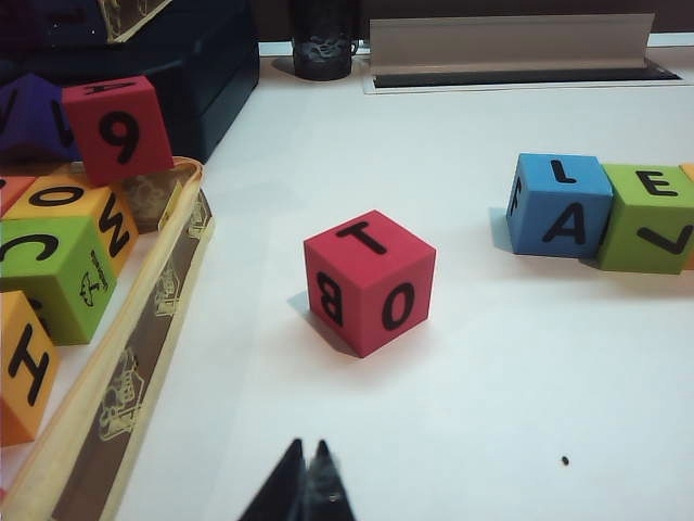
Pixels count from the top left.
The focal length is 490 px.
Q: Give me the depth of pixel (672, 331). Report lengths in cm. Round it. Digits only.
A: 28
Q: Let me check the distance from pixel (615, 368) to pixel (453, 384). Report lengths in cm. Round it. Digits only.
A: 9
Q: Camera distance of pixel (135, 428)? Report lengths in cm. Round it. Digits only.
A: 23
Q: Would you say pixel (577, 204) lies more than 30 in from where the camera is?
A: no
